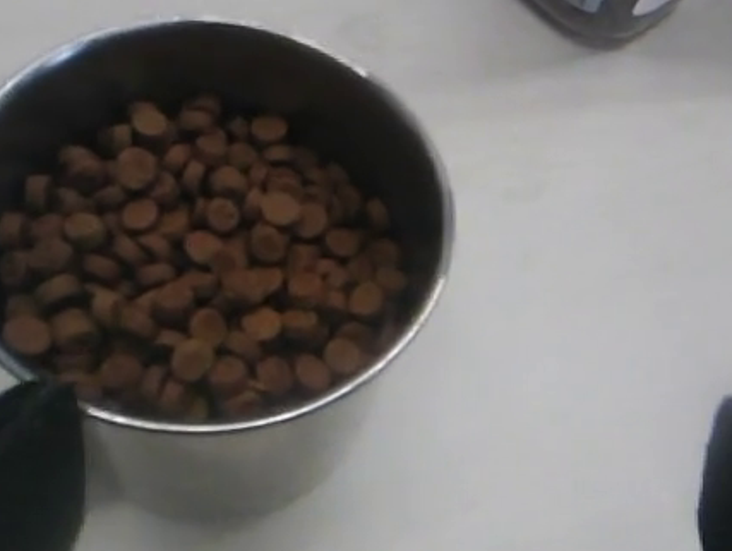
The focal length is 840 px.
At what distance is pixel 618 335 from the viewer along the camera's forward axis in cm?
22.8

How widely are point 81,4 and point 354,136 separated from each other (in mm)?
131

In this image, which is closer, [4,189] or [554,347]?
[4,189]

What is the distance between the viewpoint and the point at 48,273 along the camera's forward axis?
0.154 meters

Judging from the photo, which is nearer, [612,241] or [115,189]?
[115,189]

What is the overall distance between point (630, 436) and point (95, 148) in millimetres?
145

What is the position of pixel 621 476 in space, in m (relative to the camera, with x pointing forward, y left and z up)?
(0.209, -0.064, -0.050)

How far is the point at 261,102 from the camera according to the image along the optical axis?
17.8 cm

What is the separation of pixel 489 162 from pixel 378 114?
95 millimetres

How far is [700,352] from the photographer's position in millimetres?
229

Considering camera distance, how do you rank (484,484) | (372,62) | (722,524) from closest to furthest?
(722,524), (484,484), (372,62)

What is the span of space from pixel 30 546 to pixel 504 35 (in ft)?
0.752

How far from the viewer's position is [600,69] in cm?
27.6

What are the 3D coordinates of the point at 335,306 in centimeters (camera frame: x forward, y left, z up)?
(15.7, 0.6, -0.6)

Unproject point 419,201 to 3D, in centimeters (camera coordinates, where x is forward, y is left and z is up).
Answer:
(16.1, -1.0, 1.4)

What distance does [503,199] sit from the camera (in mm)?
245

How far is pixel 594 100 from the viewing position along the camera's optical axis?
0.269m

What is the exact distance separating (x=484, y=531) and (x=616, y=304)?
2.94 inches

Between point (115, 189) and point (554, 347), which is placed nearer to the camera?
point (115, 189)

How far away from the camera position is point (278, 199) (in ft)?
0.547

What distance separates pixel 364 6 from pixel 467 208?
0.082 m

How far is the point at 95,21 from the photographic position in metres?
0.257

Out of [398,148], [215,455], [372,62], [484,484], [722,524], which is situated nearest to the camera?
[722,524]
